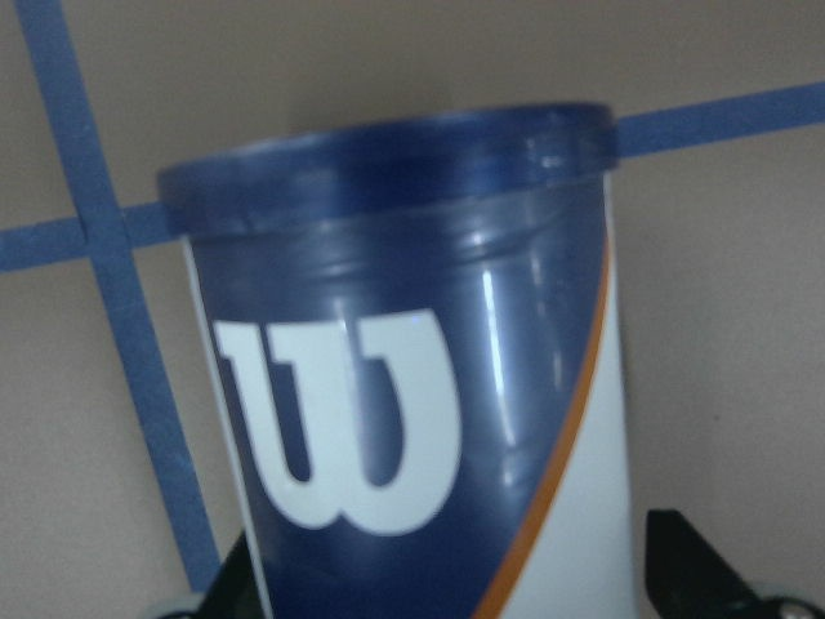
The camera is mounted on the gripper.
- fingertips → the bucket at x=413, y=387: 8.1 cm
